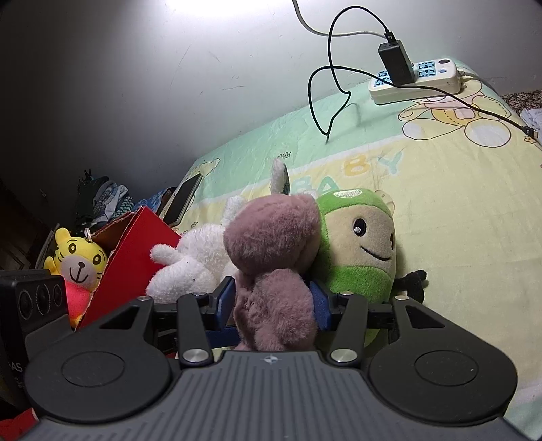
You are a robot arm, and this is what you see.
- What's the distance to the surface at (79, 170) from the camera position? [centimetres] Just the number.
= 96.2
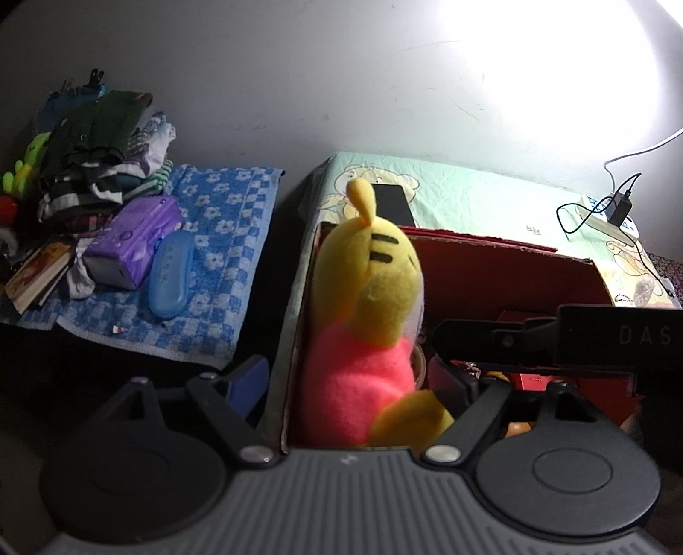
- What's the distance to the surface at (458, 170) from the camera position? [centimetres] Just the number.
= 62.2
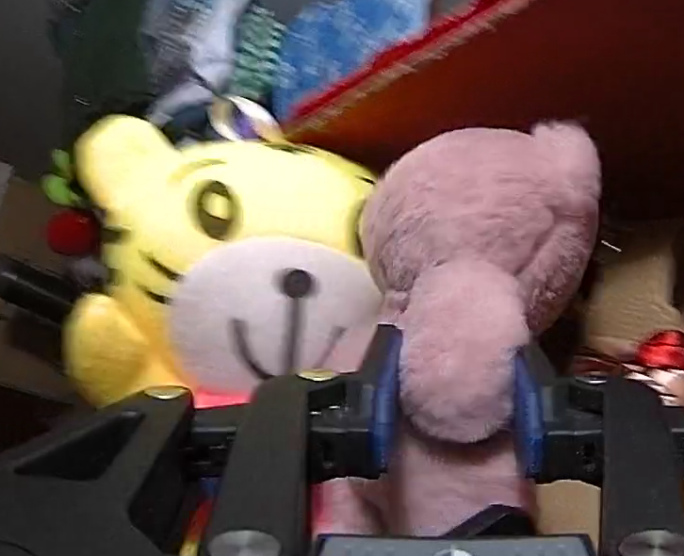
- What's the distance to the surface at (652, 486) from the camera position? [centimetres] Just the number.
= 6.6
